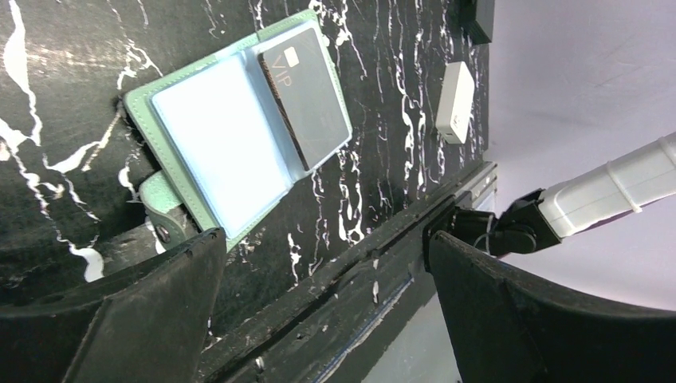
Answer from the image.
- the partly-out grey credit card length estimate: 0.086 m.
- the partly-out grey credit card z-depth: 0.226 m.
